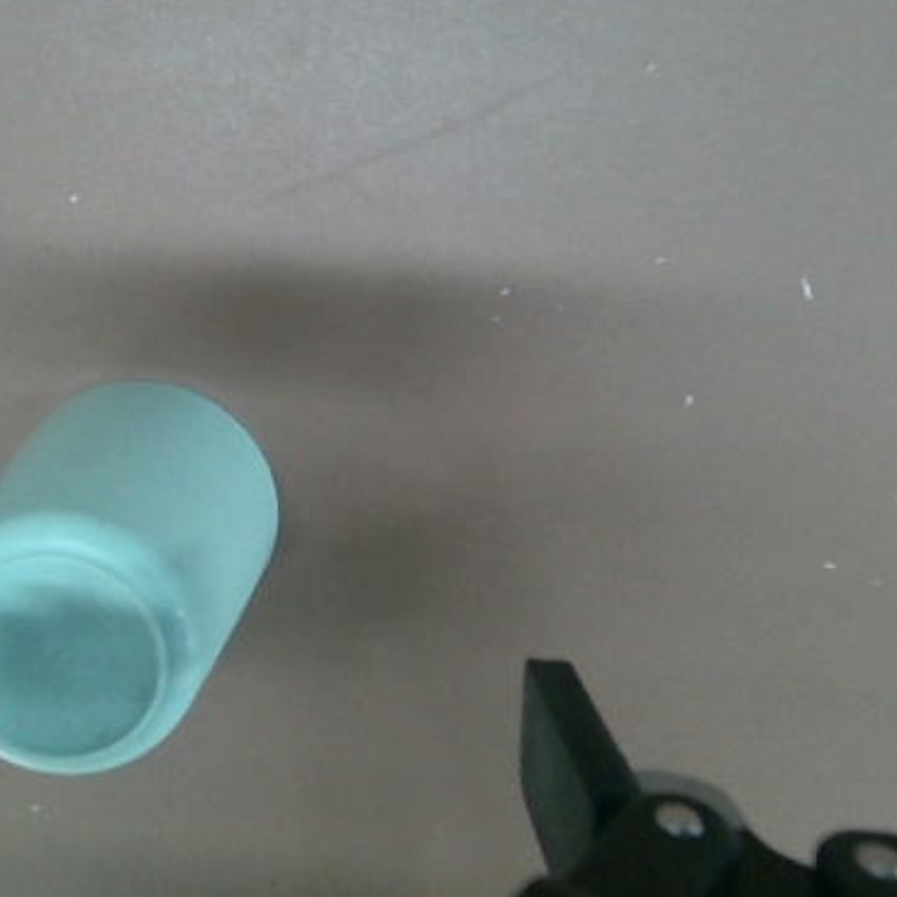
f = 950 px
Relative to my fingertips, how far to the side is the light blue cup near column 91, row 595?

Close to 32 mm left.

Looking down the gripper's axis, how far ahead of the tips is the light blue cup near column 91, row 595?

The light blue cup near column 91, row 595 is 19 mm ahead.

